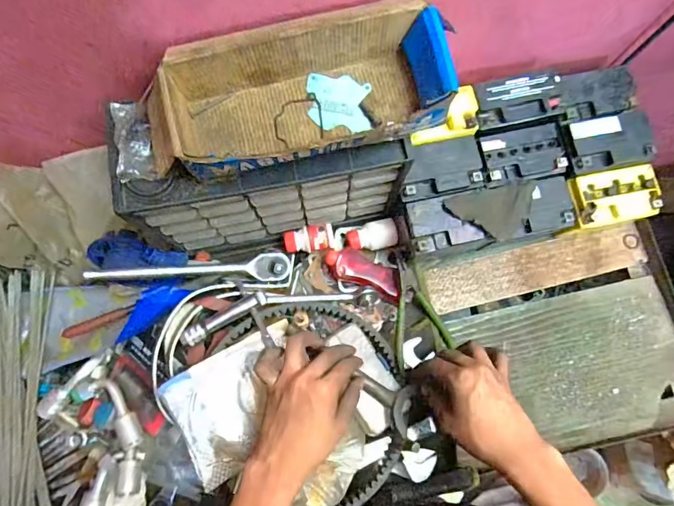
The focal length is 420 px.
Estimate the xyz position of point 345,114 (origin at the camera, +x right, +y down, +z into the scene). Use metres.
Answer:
(0.009, -0.141, 0.425)

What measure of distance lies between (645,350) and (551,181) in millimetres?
285

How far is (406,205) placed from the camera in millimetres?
525

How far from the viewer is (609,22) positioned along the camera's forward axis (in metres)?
0.53

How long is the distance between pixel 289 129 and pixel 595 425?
55.7cm

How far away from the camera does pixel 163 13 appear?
378mm

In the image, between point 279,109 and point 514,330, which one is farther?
point 514,330

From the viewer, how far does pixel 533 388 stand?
0.58m

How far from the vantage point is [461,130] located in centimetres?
52.7

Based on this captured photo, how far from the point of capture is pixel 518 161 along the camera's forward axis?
54.1cm

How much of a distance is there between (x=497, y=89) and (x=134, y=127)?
42.7 cm

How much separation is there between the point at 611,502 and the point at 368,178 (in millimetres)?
1306

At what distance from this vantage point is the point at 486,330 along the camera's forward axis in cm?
59.5

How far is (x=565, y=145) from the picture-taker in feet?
1.80

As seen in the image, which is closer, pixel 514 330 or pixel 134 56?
pixel 134 56

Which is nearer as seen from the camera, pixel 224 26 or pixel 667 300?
pixel 224 26

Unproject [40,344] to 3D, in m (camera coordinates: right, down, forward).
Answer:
(-0.389, 0.120, 0.550)

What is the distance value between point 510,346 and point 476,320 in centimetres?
5.9

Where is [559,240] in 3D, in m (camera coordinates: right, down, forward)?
(0.332, -0.018, 0.627)

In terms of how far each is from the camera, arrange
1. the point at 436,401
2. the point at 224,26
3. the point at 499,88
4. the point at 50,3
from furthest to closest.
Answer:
the point at 499,88 → the point at 436,401 → the point at 224,26 → the point at 50,3

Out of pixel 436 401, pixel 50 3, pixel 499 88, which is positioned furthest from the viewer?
pixel 499 88

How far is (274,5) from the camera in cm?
40.0

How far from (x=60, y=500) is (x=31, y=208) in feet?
1.20
